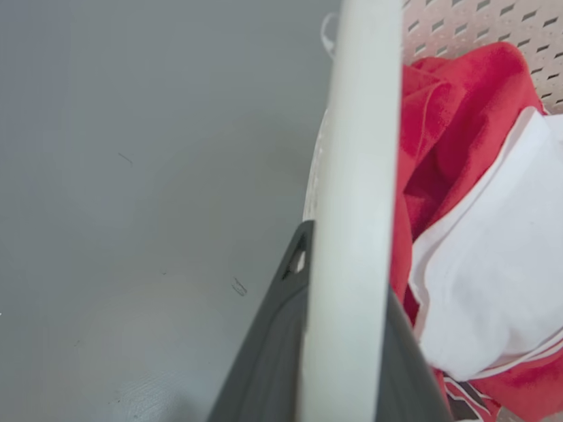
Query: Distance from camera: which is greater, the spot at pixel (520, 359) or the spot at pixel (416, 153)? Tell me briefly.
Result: The spot at pixel (520, 359) lies farther out.
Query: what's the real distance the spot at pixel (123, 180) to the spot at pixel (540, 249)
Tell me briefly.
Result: About 227 mm, straight-line.
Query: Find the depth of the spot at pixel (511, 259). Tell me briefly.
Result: Estimated at 130 mm.
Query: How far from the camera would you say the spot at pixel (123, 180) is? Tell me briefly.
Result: Somewhere near 214 mm.
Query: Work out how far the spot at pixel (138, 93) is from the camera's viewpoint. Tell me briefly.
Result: It's 220 mm away.
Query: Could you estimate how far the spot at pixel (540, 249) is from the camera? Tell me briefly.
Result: Its depth is about 133 mm.
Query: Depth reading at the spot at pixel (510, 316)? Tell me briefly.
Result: That's 133 mm.
